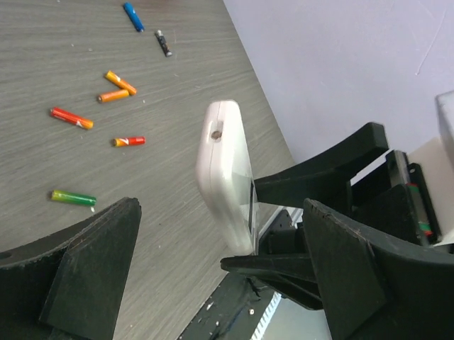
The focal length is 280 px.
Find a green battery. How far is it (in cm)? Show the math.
Pixel: (62, 196)
Edges: (51, 194), (95, 202)
Span in the image = √((95 − 51)² + (202 − 194)²) = 45 px
Physical span ≈ 4.3 cm
Distance = focal length × physical span ÷ span in the image = 280 × 4.3 ÷ 45 = 26.8 cm
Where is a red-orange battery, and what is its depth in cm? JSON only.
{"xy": [57, 112], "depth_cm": 29.4}
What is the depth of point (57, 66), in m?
0.315
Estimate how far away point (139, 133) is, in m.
0.377
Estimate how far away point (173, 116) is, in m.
0.435
